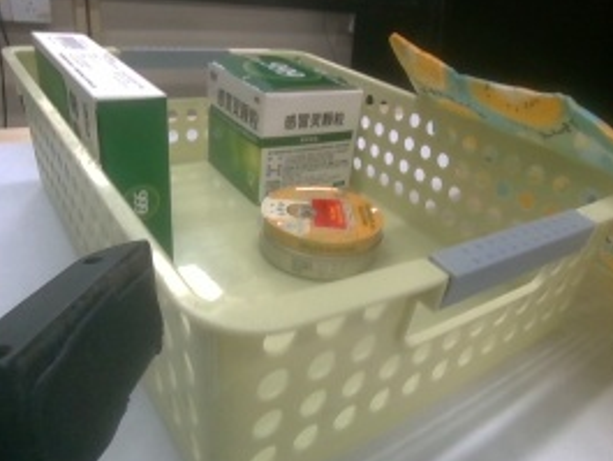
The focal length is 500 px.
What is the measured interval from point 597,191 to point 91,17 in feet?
4.705

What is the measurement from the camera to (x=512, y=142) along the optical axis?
10.24 inches

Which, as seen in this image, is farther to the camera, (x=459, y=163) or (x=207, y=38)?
(x=207, y=38)

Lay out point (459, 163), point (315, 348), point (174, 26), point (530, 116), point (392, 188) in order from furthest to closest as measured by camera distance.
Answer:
point (174, 26), point (392, 188), point (459, 163), point (530, 116), point (315, 348)

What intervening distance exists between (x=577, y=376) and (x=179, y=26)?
4.939ft

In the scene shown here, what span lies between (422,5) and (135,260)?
1.584 m

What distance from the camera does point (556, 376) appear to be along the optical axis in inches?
8.73

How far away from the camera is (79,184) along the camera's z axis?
190 millimetres

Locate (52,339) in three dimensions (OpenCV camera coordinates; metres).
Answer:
(-0.031, 0.013, 0.063)

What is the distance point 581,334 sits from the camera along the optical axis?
25.1 centimetres

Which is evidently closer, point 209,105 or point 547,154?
point 547,154

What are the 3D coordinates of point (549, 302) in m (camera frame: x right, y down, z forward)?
(0.108, 0.032, 0.215)

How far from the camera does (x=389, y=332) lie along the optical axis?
0.149 meters

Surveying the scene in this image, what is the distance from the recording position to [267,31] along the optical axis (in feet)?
5.341

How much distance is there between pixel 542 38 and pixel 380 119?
3.487ft

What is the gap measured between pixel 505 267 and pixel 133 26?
58.94 inches

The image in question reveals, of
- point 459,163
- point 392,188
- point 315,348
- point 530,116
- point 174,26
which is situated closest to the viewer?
point 315,348

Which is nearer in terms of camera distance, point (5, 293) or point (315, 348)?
point (315, 348)

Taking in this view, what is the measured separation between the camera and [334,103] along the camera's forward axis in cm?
32.7

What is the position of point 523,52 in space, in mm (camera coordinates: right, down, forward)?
(553, -453, 1230)

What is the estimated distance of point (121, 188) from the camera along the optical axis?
0.216 metres

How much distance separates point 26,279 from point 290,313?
0.614 feet

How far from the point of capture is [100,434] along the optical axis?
7.2 cm
